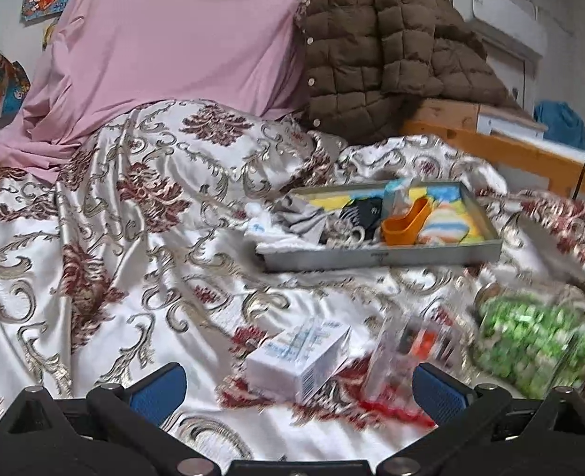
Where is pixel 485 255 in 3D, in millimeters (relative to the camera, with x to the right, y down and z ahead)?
(259, 17, 424)

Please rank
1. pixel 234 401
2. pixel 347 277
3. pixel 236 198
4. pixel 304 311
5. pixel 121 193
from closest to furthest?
1. pixel 234 401
2. pixel 304 311
3. pixel 347 277
4. pixel 121 193
5. pixel 236 198

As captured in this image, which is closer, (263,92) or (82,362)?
(82,362)

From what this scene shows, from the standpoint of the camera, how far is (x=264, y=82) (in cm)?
109.4

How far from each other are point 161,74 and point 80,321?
87.8cm

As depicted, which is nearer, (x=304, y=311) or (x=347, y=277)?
(x=304, y=311)

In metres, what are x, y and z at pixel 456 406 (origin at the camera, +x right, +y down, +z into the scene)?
(0.053, 0.052, 0.094)

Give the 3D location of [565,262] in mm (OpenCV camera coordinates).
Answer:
(372, 20, 375)

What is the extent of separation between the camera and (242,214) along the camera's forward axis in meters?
0.661

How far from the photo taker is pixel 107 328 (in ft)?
0.981

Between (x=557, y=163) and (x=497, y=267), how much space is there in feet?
0.878

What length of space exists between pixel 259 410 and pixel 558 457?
0.199 m

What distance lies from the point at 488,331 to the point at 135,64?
1.081 meters

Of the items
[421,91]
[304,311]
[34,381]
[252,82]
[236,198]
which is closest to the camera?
[34,381]

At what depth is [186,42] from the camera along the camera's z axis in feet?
3.145

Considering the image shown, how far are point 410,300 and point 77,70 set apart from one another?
1.000m

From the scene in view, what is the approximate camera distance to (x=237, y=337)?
0.336 m

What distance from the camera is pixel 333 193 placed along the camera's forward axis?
2.207 ft

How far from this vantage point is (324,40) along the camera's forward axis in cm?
89.4

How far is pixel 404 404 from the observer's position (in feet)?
0.791

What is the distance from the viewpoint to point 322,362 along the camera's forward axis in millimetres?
276

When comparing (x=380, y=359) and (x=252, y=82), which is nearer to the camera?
(x=380, y=359)

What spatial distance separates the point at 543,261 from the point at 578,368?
220mm
